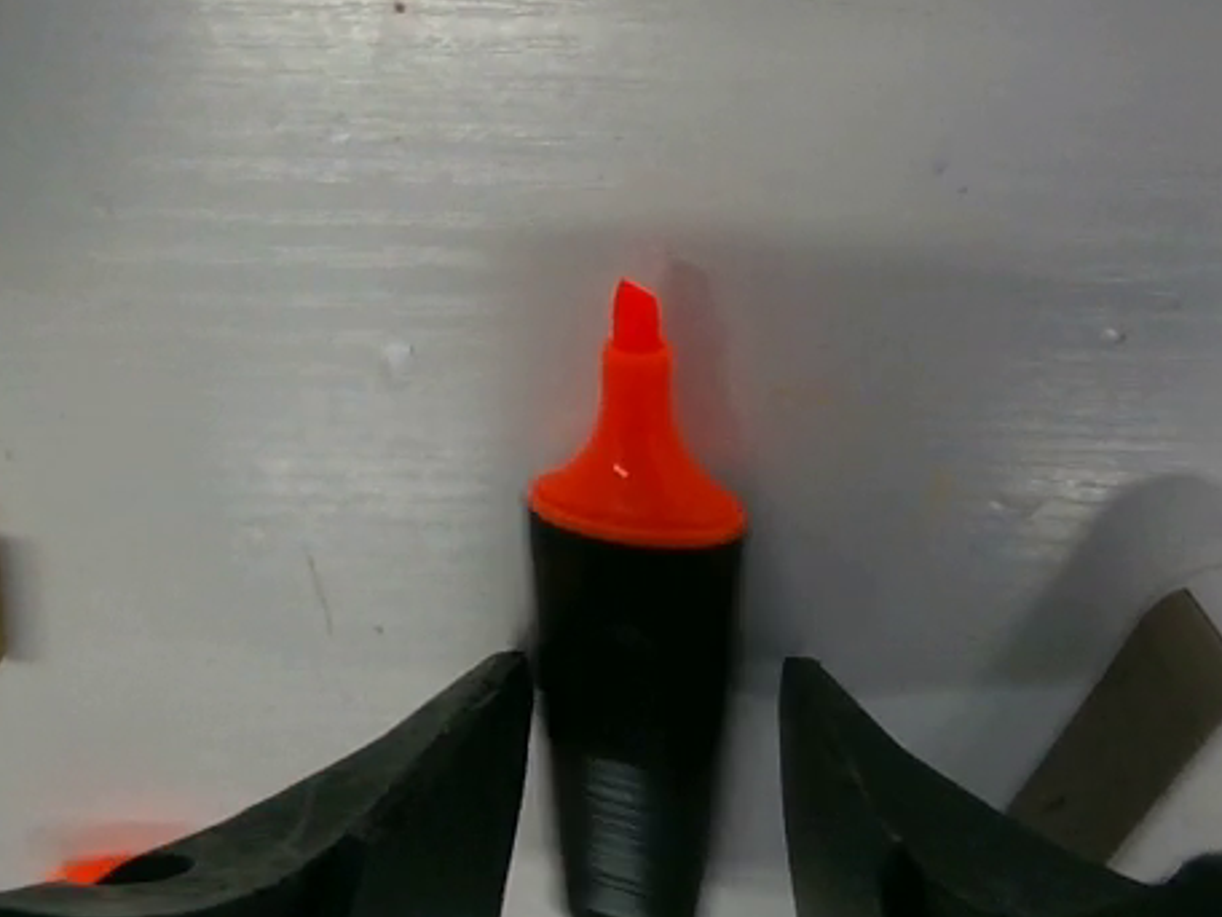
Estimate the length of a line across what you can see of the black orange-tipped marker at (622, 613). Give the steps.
True size ≈ 2.5 cm
Edge pixels: (540, 618), (736, 607)
Apparent size = √((736 - 540)² + (618 - 607)²) = 196 px
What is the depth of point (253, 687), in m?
0.154
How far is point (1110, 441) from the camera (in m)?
0.130
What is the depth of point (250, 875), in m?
0.073
